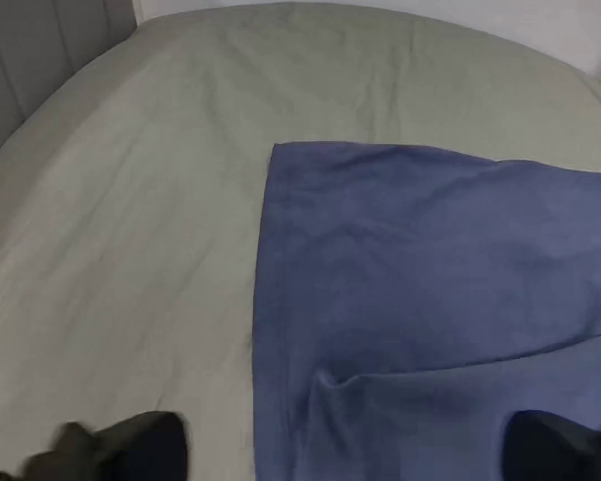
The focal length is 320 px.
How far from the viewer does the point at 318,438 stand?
14.1 cm

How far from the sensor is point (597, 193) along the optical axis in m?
0.26

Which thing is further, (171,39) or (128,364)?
(171,39)

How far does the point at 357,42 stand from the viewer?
46.7 cm

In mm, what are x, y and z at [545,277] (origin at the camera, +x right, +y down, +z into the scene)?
(186, 25, 193)

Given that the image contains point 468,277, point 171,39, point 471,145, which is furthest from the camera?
point 171,39

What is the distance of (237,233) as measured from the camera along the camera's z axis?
8.74 inches

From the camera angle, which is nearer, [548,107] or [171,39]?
[548,107]

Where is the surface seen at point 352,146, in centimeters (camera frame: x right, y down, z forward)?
(4.5, -8.5, 27.8)

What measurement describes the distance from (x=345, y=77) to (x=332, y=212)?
0.24 metres

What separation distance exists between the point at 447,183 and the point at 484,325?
5.19 inches

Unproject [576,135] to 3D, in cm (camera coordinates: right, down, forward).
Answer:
(40.1, -17.4, 33.7)

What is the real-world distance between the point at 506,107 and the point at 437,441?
42.7 cm

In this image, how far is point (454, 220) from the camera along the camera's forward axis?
0.743 feet

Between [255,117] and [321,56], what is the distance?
0.20 m

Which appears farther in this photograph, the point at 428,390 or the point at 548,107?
the point at 548,107

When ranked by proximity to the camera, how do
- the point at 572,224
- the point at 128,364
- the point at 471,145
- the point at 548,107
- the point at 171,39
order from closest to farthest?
the point at 128,364, the point at 572,224, the point at 471,145, the point at 548,107, the point at 171,39

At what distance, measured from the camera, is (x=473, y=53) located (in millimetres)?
492

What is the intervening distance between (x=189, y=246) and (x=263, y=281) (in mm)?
61

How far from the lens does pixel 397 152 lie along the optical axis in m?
0.27

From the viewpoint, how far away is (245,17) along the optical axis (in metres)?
0.60

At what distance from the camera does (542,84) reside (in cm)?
44.8

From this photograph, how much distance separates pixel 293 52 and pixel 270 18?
0.25 m
